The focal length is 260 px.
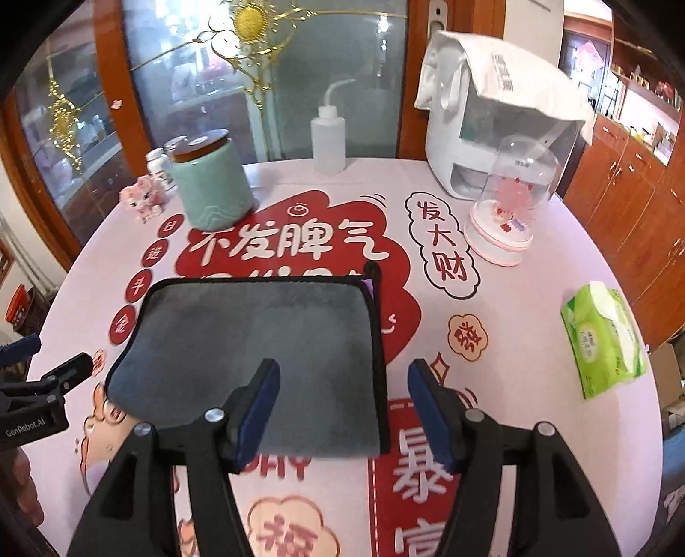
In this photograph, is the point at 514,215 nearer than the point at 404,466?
No

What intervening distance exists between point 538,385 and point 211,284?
15.81 inches

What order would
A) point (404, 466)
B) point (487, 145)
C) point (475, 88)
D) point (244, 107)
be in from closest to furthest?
point (404, 466), point (475, 88), point (487, 145), point (244, 107)

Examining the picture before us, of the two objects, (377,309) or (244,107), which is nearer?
(377,309)

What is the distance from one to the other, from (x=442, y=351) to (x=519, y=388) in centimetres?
10.1

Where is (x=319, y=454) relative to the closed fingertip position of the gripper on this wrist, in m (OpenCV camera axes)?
(-0.021, 0.094, 0.056)

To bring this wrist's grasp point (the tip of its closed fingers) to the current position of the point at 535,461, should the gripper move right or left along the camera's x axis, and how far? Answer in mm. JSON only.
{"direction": "right", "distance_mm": 55}

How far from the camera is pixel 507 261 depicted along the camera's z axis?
0.310 meters

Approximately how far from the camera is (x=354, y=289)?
0.926 feet

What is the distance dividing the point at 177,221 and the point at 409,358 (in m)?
0.438

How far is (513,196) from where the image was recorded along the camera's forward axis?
0.889ft

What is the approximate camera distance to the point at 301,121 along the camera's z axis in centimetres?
47.7

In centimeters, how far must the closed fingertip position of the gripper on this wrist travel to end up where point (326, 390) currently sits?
9.7

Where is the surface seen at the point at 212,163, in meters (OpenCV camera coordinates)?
(-0.173, -0.174, 0.283)

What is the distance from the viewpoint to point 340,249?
13.26 inches

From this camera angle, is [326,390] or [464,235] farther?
[464,235]

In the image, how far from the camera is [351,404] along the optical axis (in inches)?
8.02

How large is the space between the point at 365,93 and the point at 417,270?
401mm

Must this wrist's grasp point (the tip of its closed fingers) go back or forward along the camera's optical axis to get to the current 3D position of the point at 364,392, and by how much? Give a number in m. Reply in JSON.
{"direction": "forward", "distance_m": 0.082}

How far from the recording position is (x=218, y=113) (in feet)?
1.395

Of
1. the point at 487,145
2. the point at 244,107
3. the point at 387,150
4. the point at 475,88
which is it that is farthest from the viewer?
the point at 387,150

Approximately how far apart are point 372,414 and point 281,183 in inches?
16.29

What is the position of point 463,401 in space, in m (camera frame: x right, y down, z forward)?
(0.116, 0.102, 0.219)

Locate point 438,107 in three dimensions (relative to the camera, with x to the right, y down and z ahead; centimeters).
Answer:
(15.8, -31.1, 33.2)

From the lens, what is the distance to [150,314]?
0.263m

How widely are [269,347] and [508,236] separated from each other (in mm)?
321

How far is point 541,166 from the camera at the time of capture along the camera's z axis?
0.725ft
